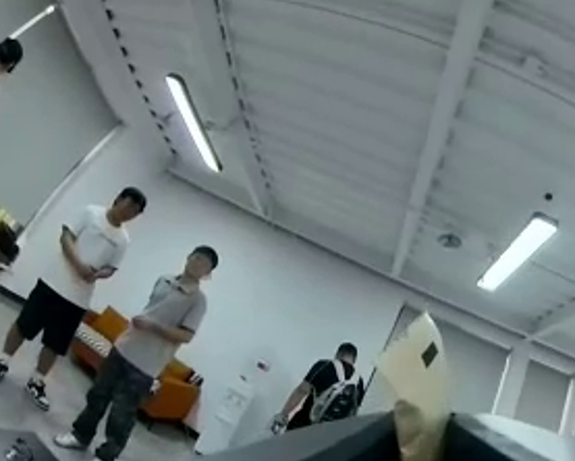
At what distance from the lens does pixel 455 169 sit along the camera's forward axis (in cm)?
202.8

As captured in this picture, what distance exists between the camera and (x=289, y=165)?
3340 millimetres

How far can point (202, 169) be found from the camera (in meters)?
4.702

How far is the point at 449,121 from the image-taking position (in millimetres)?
1631

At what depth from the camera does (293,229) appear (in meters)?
4.082

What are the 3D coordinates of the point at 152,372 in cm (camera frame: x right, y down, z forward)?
(-90.7, 85.3, 199.7)

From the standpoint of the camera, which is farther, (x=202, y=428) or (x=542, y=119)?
(x=202, y=428)

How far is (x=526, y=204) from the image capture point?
1799mm

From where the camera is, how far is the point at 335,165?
2.883m

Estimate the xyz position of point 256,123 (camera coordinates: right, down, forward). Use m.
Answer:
(-0.325, -1.003, 3.116)

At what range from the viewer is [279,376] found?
3.351m

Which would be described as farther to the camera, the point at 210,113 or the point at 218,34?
the point at 210,113

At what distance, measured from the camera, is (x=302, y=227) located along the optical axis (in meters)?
4.066

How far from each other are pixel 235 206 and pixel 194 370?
83.49 inches

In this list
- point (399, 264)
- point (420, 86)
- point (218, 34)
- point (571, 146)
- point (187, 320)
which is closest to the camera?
point (571, 146)

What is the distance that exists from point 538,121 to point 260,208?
3.243m

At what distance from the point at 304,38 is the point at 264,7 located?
35.3 centimetres

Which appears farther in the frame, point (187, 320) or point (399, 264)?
point (399, 264)

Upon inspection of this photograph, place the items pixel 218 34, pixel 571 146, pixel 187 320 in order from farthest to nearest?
pixel 218 34, pixel 187 320, pixel 571 146

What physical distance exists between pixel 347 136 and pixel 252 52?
0.983 meters

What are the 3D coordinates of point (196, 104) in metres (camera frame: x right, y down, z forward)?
(-1.012, -1.304, 3.486)

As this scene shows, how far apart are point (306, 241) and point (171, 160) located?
2388 millimetres

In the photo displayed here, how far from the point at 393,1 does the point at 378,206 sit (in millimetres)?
1845
